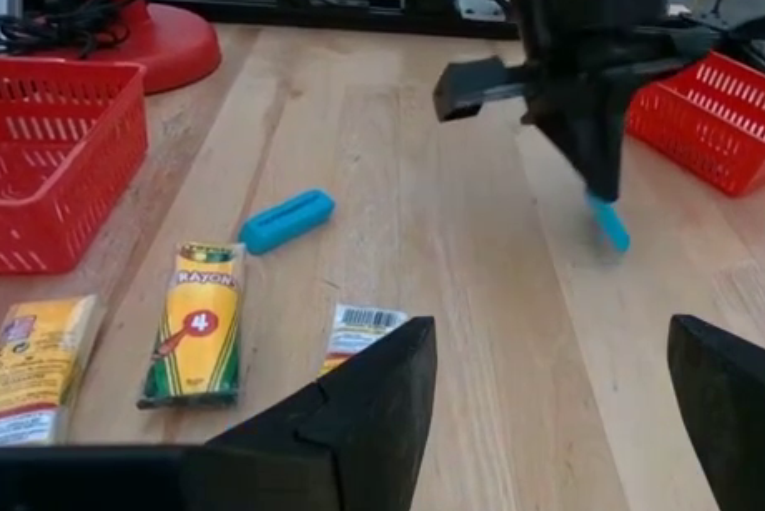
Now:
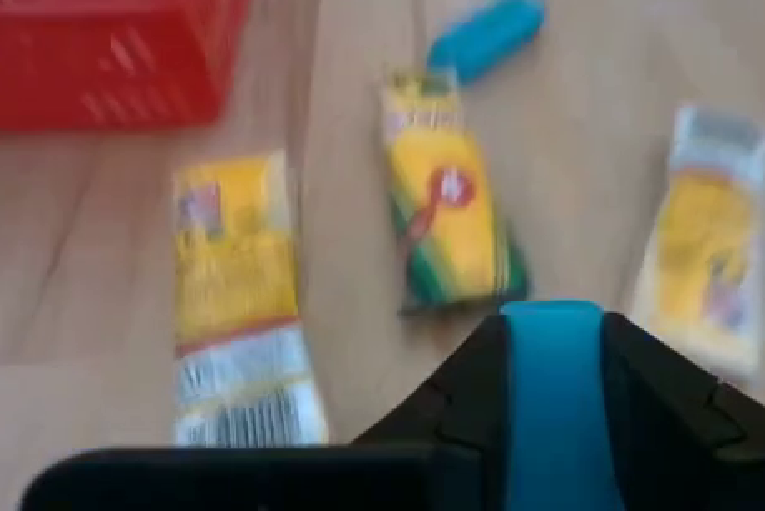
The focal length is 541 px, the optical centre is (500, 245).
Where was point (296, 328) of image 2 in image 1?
[53, 412]
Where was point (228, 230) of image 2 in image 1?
[30, 346]
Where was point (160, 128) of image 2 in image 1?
[23, 276]
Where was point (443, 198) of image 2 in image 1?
[192, 329]
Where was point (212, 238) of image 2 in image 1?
[16, 351]
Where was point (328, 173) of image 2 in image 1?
[136, 311]
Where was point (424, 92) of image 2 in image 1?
[209, 258]
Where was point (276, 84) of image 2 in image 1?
[124, 247]
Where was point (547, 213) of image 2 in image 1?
[284, 344]
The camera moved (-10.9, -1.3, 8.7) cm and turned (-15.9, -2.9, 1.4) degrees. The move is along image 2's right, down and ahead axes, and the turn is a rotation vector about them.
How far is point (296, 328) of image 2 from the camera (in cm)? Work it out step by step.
Same point in image 1: (53, 412)
Lens distortion: small
Corrected for the turn = (53, 412) rotated by (15.9, 2.9, -1.4) degrees = (118, 263)
Parallax in x = 118 - 296 = -178 px
Pixels from centre = 118 - 500 = -382 px
Depth = (focal length · move right - pixels from centre · move ahead) / parallax = (541 · (-10.9) - (-382) · 8.7) / (-178) = (-5896.9 - (-3323.4)) / (-178) = -2573.5 / (-178) = 14.5 cm
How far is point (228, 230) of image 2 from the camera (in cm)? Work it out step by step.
Same point in image 1: (30, 346)
Lens distortion: small
Corrected for the turn = (30, 346) rotated by (15.9, 2.9, -1.4) degrees = (83, 204)
Parallax in x = 83 - 228 = -145 px
Pixels from centre = 83 - 500 = -417 px
Depth = (focal length · move right - pixels from centre · move ahead) / parallax = (541 · (-10.9) - (-417) · 8.7) / (-145) = (-5896.9 - (-3627.9)) / (-145) = -2269 / (-145) = 15.6 cm
